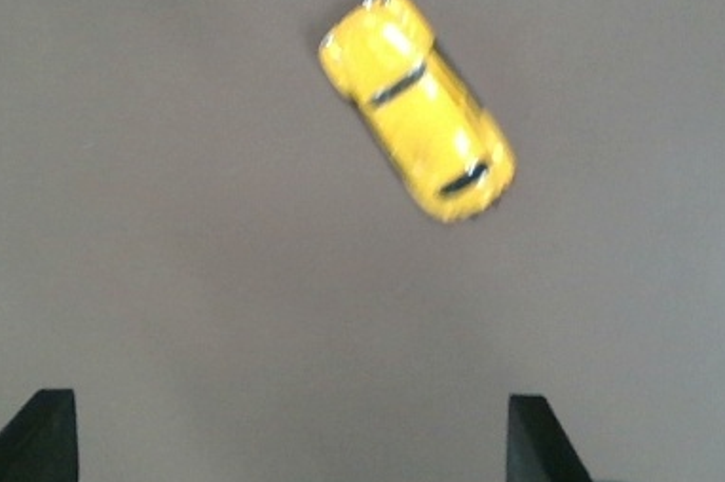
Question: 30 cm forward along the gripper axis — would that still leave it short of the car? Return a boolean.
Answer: false

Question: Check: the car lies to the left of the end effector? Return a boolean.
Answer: false

